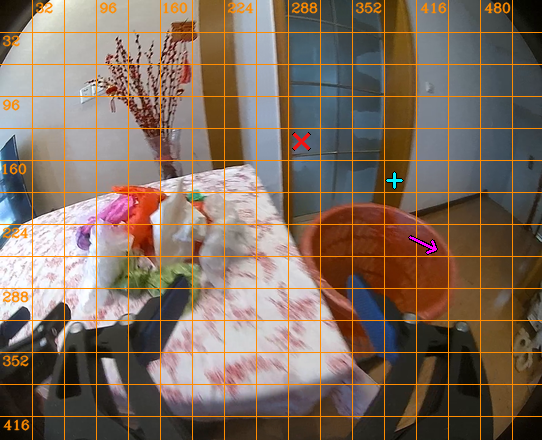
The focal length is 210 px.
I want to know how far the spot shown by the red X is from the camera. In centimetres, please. 135.7
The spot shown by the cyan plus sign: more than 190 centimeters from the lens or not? Nope
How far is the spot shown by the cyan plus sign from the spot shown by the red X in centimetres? 81.6
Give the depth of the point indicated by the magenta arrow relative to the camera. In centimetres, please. 29.6
